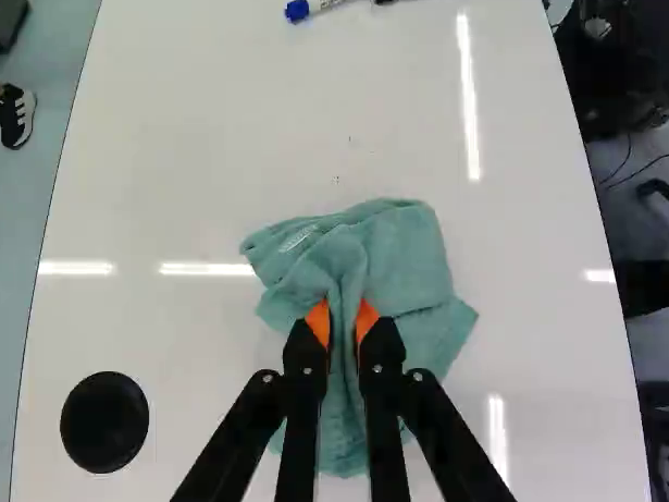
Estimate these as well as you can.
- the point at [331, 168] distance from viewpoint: 11.5 inches
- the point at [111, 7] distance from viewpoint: 14.3 inches
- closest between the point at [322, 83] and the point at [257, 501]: The point at [257, 501]
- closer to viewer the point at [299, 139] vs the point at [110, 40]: The point at [299, 139]
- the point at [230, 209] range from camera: 11.2 inches
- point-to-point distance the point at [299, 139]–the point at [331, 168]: 2.0 inches
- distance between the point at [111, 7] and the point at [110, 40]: 2.5 inches
